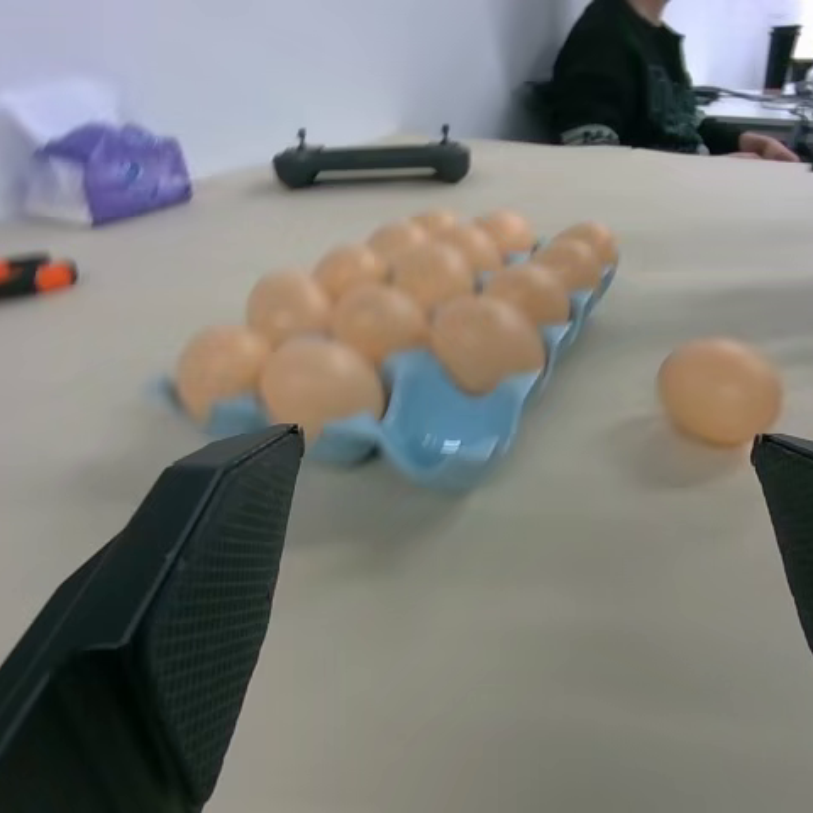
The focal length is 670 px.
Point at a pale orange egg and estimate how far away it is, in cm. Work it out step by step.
Pixel: (221, 363)
Endpoints: (176, 391), (264, 339)
Apparent size = √((264 − 176)² + (391 − 339)²) = 102 px
Real size ≈ 3.7 cm
Distance = focal length × real size / apparent size = 670 × 3.7 / 102 = 24.3 cm
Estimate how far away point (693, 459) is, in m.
0.248
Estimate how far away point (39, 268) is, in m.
0.421
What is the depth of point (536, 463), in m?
0.248
